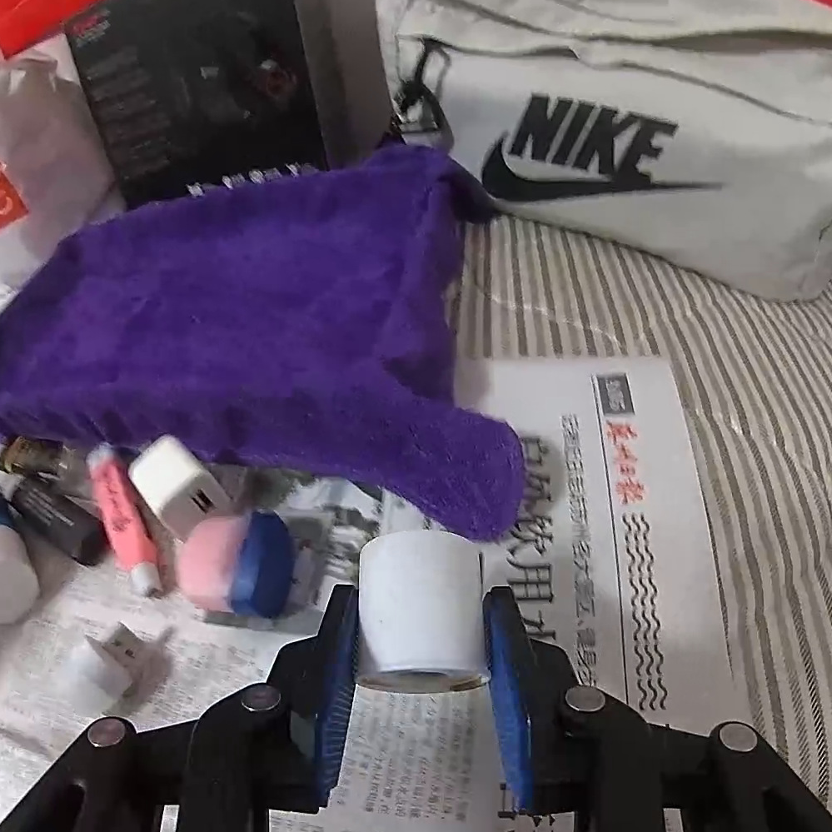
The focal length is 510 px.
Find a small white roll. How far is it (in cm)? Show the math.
Location: (419, 582)
Endpoints: (359, 611), (480, 611)
Span in the image = 480 − 359 = 121 px
True span ≈ 2.6 cm
Depth = focal length × true span / span in the image = 510 × 2.6 / 121 = 11.0 cm
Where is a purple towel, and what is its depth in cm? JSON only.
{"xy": [271, 323], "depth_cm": 25.1}
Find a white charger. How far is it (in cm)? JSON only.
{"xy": [169, 477], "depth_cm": 17.1}
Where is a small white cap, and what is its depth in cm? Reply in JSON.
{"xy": [146, 579], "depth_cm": 16.6}
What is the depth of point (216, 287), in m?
0.284
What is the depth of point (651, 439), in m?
0.178
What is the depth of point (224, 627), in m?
0.161
